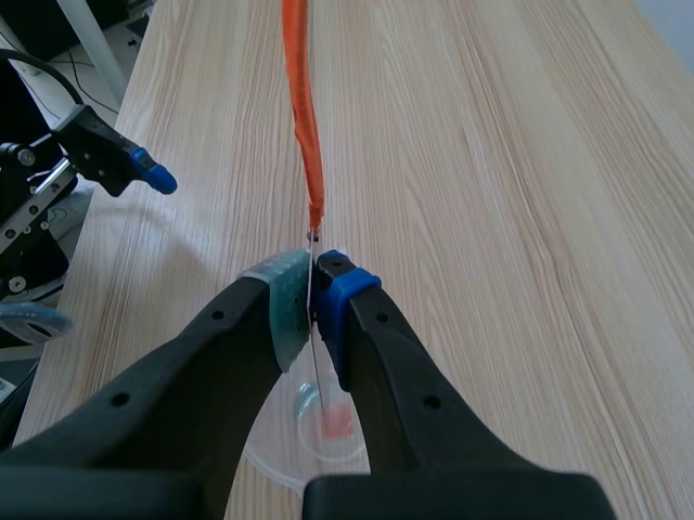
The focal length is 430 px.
How much extra distance from the camera does the spot at (x=525, y=100) have compared with the spot at (x=343, y=343)?
33 centimeters
How much extra distance from the camera does the spot at (x=669, y=26) have compared with the spot at (x=665, y=185)?
15 centimeters
How much extra distance from the camera does the spot at (x=167, y=208) have compared with the spot at (x=395, y=363)?
30 centimeters
Tell me the distance between the spot at (x=525, y=100) and the spot at (x=395, y=363).
44 centimeters
What's the depth to the spot at (x=377, y=372)?
8 centimeters
Tell me the distance between the spot at (x=167, y=208) and the spot at (x=343, y=343).
32 centimeters
Tell me how far it is between the spot at (x=377, y=372) and the spot at (x=669, y=26).
67 centimeters
